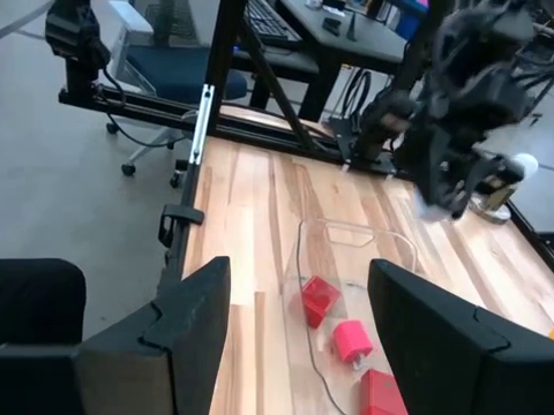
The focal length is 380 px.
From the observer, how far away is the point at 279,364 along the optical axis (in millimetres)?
440

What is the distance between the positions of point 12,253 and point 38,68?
171.1 centimetres

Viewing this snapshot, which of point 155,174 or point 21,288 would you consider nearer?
point 21,288

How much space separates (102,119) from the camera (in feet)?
7.544

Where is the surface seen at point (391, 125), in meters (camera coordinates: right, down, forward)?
(0.233, -0.168, 0.768)

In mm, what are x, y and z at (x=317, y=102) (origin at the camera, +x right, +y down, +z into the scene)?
(134, -348, 1239)

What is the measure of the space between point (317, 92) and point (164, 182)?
3.648 ft

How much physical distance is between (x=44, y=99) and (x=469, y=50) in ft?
8.397

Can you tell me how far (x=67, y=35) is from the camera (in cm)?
63.5

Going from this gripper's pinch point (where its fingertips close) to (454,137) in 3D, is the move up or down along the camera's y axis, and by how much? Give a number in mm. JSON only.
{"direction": "up", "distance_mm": 95}

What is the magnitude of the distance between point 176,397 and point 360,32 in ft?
4.723

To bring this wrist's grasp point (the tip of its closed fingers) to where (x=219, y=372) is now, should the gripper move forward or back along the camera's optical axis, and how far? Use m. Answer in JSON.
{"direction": "forward", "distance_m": 0.300}

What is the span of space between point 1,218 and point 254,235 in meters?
1.466

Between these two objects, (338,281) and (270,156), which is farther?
(270,156)

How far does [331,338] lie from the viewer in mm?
491

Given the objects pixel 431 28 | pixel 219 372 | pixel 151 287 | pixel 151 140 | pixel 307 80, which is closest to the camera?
pixel 219 372

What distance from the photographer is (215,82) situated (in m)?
0.712

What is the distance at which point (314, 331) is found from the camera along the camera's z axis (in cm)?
49.1

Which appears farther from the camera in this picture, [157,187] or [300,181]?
[157,187]

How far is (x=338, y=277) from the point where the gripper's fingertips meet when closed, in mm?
489

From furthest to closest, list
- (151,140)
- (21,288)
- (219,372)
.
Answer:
1. (151,140)
2. (21,288)
3. (219,372)

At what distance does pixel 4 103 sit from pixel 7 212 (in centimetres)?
97.0

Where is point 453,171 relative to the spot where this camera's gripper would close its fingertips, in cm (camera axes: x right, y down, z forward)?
(18.8, -6.0, 31.2)

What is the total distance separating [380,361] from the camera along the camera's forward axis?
48.6cm

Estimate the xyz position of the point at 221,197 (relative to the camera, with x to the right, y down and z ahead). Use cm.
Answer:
(-9.6, -1.7, 64.3)

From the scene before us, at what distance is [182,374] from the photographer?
64mm

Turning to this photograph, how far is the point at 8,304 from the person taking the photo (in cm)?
47.3
